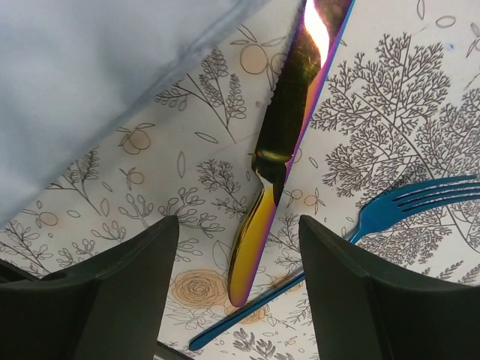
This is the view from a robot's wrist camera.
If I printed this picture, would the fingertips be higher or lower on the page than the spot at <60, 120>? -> lower
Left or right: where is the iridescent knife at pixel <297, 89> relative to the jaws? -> right
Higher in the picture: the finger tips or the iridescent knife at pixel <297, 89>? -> the iridescent knife at pixel <297, 89>
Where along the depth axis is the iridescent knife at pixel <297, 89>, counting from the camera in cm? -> about 12 cm
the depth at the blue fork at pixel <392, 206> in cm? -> about 16 cm
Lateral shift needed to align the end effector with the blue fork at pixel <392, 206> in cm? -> 8 cm right
